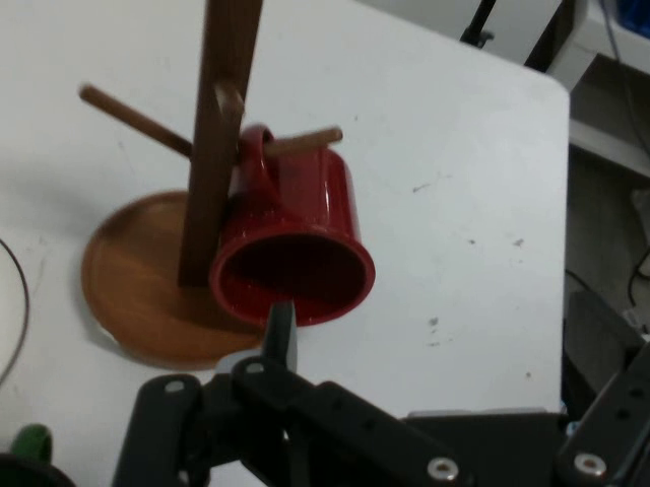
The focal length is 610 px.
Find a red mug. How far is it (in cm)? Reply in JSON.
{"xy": [305, 244], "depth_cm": 42.9}
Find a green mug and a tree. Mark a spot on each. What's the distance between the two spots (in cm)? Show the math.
Green mug: pixel (34, 443), depth: about 30.8 cm
Tree: pixel (219, 141), depth: about 31.8 cm
Offset across the image: about 17.7 cm
Depth offset = 31.8 - 30.8 = 1.0 cm
Total distance = sqrt(offset across the image^2 + depth offset^2) = sqrt(17.7^2 + 1.0^2) = 17.7 cm
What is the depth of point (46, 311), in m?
0.408
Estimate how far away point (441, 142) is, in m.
0.618
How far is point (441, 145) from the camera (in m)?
0.615
